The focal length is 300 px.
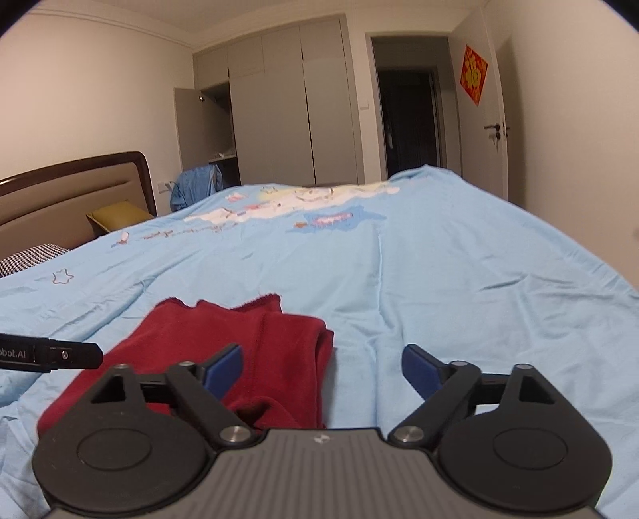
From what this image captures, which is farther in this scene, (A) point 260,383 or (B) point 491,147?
(B) point 491,147

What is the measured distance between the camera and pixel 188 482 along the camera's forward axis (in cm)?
4.2

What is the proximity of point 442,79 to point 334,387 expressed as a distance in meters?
4.24

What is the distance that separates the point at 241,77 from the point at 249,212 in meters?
2.35

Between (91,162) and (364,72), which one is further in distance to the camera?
(364,72)

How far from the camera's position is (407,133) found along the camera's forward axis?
3817 mm

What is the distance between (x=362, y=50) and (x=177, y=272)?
2828 millimetres

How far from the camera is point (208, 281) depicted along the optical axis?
51.8 centimetres

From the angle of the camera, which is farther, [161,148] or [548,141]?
[161,148]

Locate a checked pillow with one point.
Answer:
(32,255)

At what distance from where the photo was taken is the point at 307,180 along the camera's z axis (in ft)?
9.29

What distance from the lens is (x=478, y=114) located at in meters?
1.89

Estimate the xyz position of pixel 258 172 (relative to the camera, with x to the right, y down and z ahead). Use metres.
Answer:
(-0.682, -1.106, 2.893)

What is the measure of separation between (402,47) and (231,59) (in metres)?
2.04

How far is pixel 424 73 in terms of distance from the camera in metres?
3.33

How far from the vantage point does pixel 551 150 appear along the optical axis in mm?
1468

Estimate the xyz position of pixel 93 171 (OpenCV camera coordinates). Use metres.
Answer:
(-1.603, -0.738, 1.485)

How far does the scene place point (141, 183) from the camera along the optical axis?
6.371 feet
